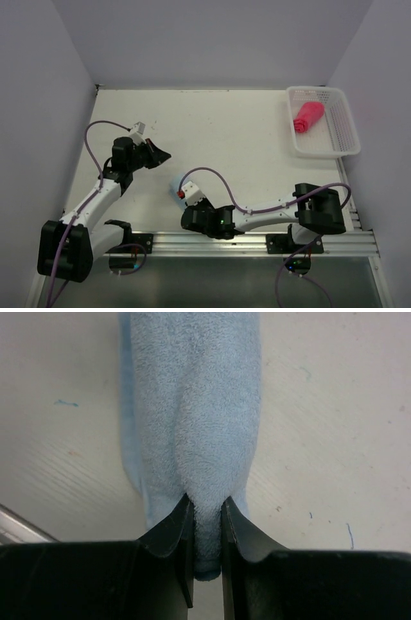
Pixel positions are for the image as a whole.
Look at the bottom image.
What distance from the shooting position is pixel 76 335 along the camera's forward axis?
7.30 inches

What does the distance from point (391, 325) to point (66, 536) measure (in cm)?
34.3

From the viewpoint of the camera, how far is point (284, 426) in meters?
0.217

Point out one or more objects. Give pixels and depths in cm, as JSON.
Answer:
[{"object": "light blue towel", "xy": [199, 408], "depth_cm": 13.8}]

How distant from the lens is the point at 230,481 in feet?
0.429

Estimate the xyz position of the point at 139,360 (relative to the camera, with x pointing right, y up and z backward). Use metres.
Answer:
(-0.043, 0.066, -0.151)

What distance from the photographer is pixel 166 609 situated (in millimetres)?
61

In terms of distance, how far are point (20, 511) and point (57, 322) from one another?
5.49 inches

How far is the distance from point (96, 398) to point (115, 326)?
0.057 metres

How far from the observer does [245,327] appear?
0.162 metres

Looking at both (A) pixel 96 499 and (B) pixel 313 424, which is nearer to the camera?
(A) pixel 96 499

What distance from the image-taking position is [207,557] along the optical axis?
0.118 m

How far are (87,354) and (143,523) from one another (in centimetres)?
13.3

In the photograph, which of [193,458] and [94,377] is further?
[94,377]

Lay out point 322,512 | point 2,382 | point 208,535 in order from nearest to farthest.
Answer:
1. point 208,535
2. point 2,382
3. point 322,512

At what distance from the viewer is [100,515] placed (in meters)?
0.185

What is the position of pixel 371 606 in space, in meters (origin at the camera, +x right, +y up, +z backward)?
(0.019, -0.016, -0.029)

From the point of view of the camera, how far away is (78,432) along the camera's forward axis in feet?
0.603
